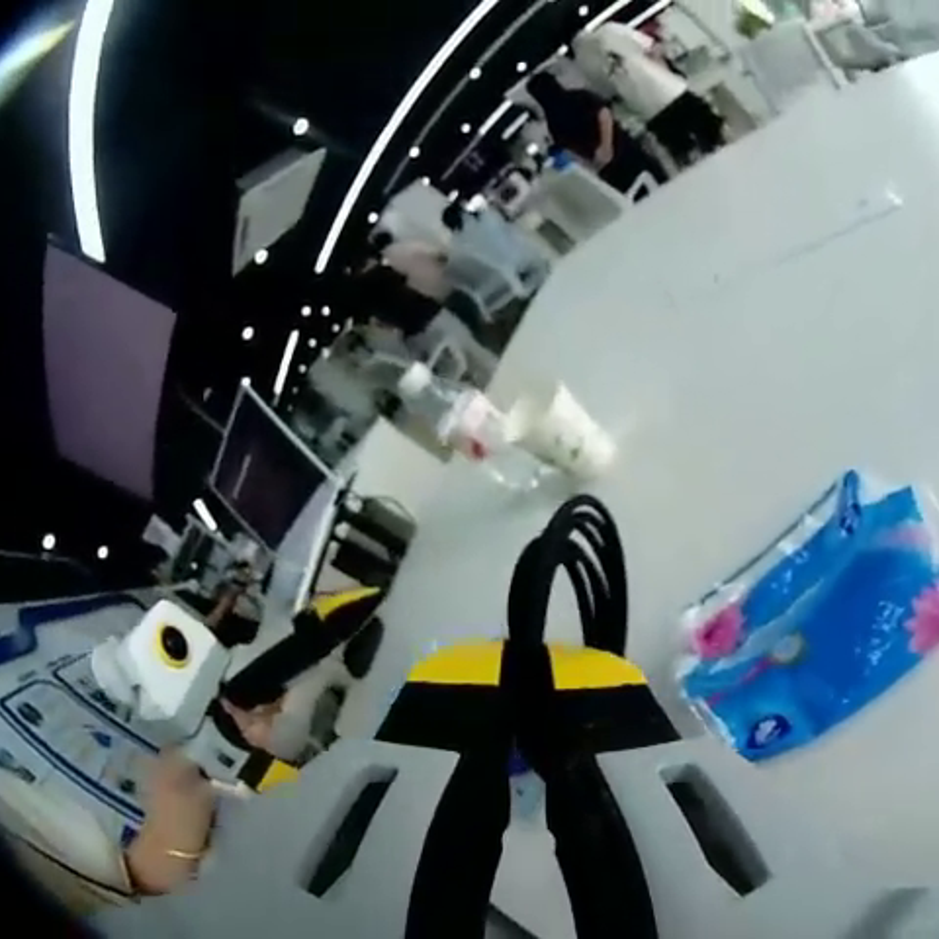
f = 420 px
The length of the paper cup is about ten centimetres.
Edge to edge, the paper cup spans five centimetres.
In camera coordinates, the smaller blue pouch has a depth of fourteen centimetres.
